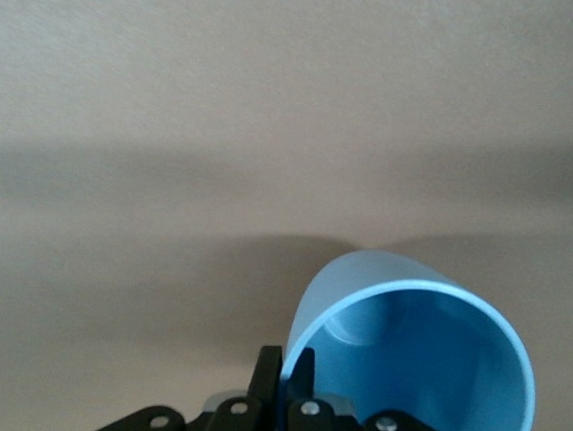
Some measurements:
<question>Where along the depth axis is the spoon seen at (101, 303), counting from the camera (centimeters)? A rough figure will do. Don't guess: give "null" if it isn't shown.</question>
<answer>null</answer>
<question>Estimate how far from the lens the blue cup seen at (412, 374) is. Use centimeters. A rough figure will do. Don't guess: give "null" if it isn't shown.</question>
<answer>20</answer>
